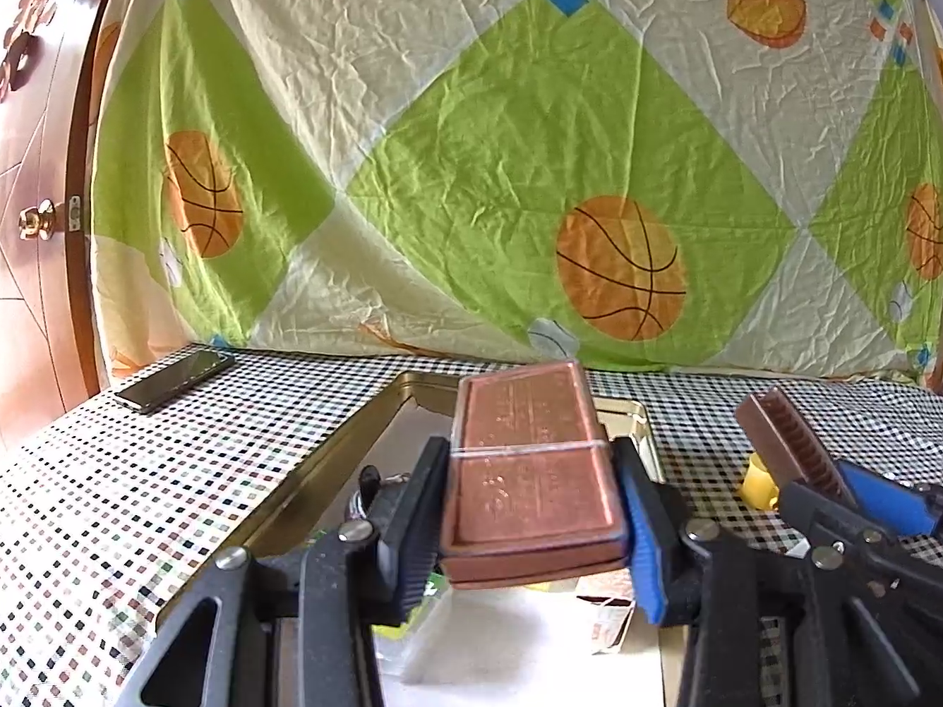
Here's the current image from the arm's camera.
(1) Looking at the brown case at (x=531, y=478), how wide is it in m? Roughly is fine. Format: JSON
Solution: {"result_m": 0.04}
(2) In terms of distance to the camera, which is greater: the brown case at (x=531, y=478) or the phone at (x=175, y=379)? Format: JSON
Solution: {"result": "phone"}
